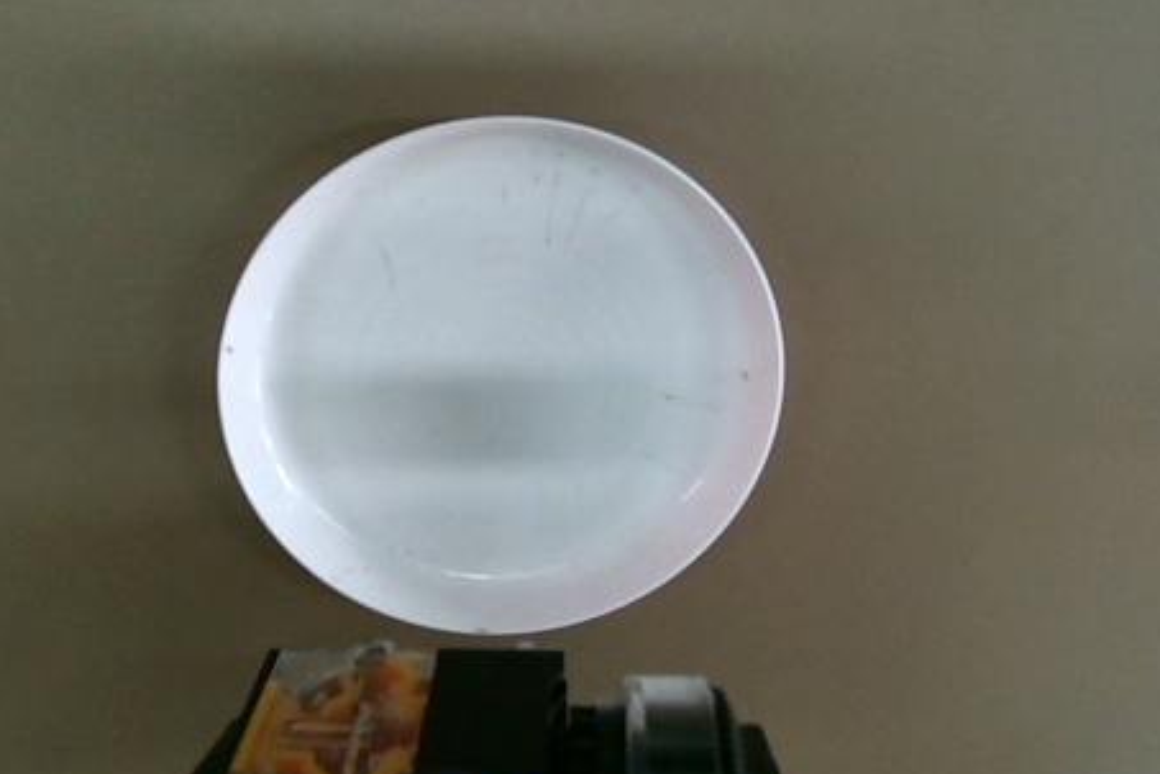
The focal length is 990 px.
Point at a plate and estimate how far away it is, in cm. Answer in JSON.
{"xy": [503, 357], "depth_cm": 33.7}
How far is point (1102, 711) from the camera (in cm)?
44.6
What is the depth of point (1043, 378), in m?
0.368
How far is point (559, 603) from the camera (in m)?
0.368
